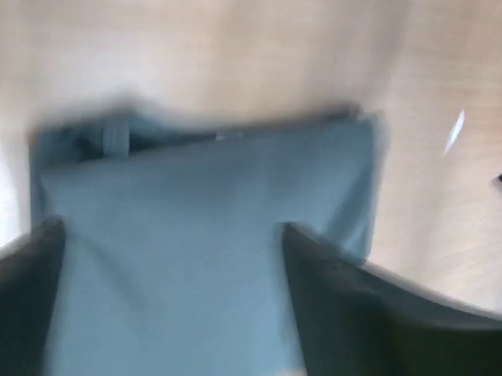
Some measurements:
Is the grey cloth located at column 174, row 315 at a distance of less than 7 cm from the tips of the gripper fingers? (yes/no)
No.
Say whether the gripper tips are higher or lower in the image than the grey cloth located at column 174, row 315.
Higher.
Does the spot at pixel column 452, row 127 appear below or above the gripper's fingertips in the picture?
Above.
